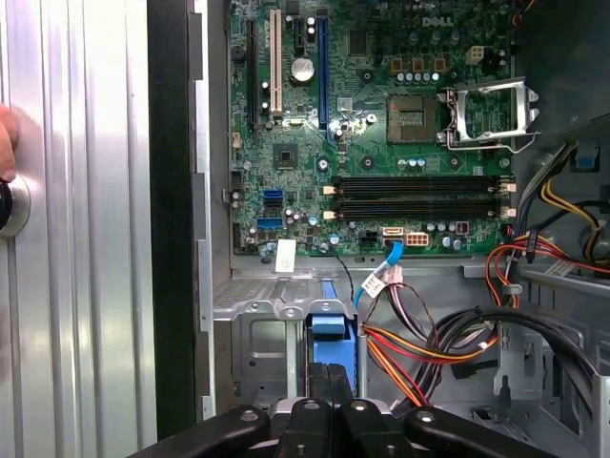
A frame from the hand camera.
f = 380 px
When point <55, 286> and point <507, 201> are compared by distance to the camera, the closer is point <507, 201>.
The range from the camera to point <10, 271> is 0.354 meters.
The depth of point <364, 157> is 0.327 meters.
The distance separating point <10, 271> and point <371, 316> is roughly 0.343 meters.
